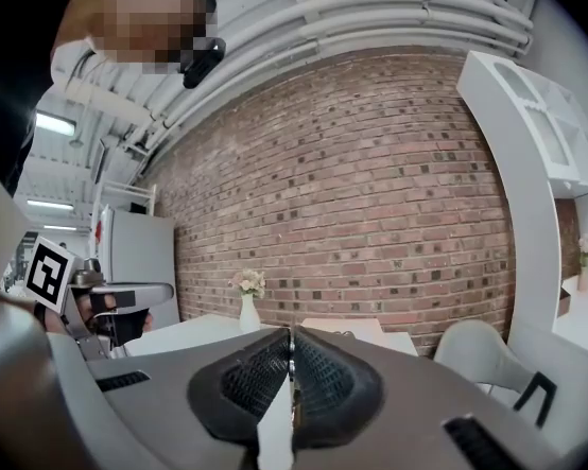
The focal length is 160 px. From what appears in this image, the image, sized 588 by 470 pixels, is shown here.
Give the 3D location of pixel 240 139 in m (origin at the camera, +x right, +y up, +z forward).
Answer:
(-0.399, 0.730, 1.096)

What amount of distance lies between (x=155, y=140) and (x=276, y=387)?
2.412 meters

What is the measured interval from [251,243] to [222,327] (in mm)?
535

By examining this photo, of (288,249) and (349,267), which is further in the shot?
(288,249)

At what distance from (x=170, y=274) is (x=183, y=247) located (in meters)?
0.257

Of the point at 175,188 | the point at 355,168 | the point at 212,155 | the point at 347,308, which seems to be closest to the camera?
the point at 347,308

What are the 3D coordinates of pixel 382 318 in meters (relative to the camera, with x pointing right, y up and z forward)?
(0.409, -0.377, 0.626)

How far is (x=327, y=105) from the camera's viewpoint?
0.853 meters

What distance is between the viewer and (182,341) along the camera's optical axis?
0.598m

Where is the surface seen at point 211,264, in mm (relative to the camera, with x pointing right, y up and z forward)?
(-598, -211, 1072)

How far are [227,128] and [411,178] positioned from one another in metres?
1.384

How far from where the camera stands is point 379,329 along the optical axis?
0.523m

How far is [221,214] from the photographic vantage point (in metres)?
1.076

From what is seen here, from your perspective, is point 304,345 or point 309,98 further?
point 309,98

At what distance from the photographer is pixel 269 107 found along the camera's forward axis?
40.60 inches

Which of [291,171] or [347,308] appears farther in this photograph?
[291,171]

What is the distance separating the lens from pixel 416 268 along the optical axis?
1.971 feet

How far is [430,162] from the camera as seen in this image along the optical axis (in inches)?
24.18

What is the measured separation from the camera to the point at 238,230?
99.7cm

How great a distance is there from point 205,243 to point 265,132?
3.008 ft

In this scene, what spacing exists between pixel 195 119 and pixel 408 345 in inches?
100.29

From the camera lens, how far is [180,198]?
134.0cm

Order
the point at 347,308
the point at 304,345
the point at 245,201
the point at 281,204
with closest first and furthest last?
the point at 304,345, the point at 347,308, the point at 281,204, the point at 245,201
